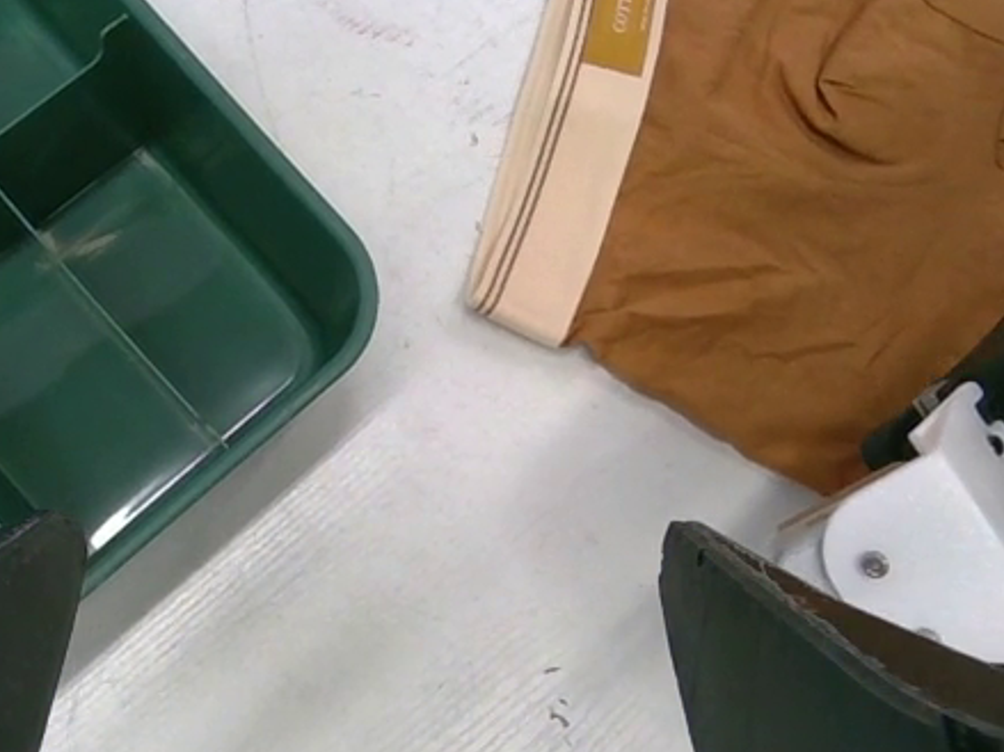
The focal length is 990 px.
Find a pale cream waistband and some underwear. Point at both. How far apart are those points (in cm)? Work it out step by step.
Pale cream waistband: pixel (566, 140), depth: about 37.4 cm
Underwear: pixel (833, 165), depth: about 38.1 cm
Offset across the image: about 10.5 cm
Depth offset = 38.1 - 37.4 = 0.7 cm
Distance = sqrt(offset across the image^2 + depth offset^2) = sqrt(10.5^2 + 0.7^2) = 10.5 cm
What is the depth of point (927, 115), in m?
0.39
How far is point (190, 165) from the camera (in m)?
0.34
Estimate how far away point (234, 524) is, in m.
0.34
